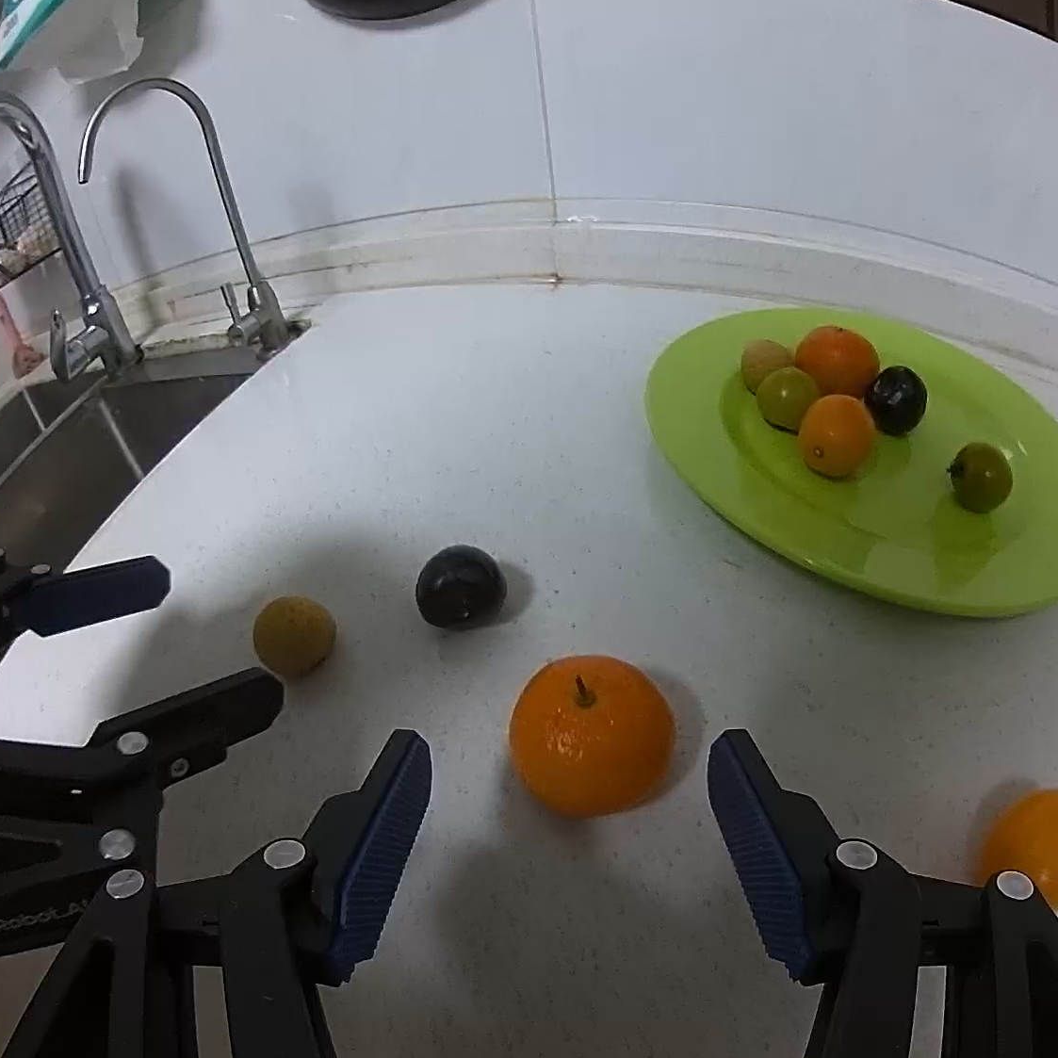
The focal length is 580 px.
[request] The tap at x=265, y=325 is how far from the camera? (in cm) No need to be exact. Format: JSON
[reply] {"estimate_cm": 38}
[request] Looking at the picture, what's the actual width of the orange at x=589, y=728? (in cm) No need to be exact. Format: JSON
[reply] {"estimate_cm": 4}
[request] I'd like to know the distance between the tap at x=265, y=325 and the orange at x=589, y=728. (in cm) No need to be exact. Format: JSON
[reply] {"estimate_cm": 42}
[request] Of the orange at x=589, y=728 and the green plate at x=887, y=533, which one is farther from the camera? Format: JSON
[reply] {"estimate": "green plate"}
